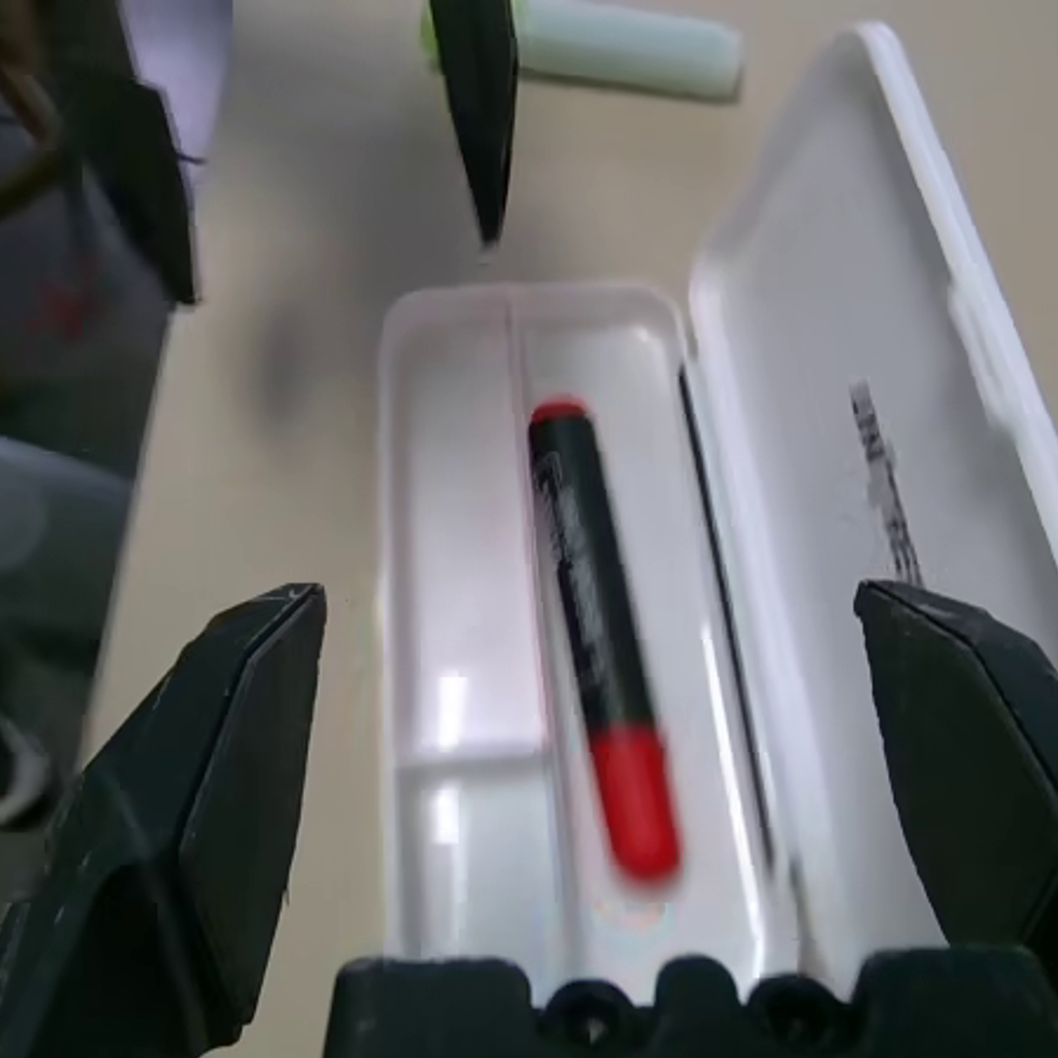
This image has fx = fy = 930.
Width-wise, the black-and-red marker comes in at 15 mm.
